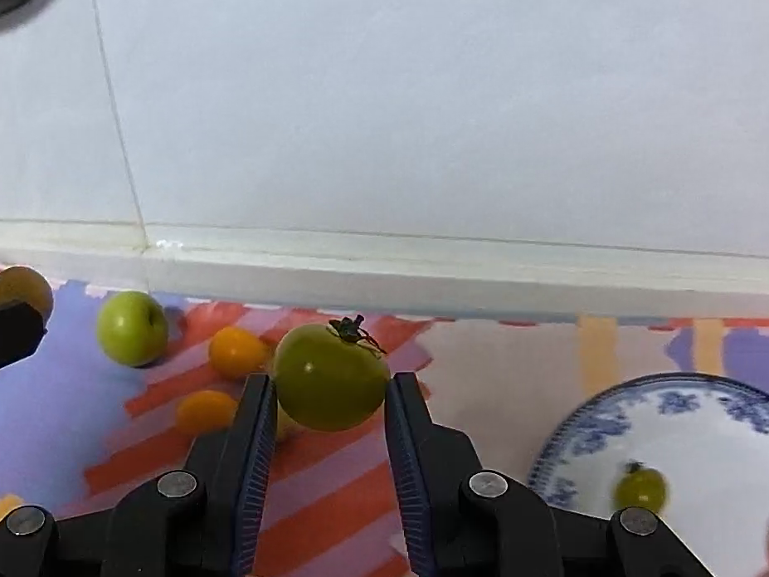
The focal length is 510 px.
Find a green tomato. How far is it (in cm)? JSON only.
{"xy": [329, 374], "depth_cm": 11.2}
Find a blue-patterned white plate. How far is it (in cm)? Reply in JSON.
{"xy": [739, 460], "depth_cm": 19.6}
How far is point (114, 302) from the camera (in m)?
0.30
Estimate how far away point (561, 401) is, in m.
0.26
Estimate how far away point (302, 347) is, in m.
0.12
